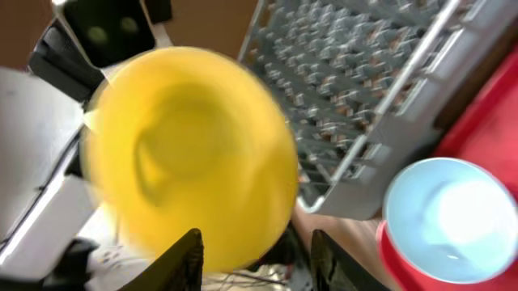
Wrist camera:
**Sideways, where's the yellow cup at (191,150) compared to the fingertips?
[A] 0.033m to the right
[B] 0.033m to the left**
B

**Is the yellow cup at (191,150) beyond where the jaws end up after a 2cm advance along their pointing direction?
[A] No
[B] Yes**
B

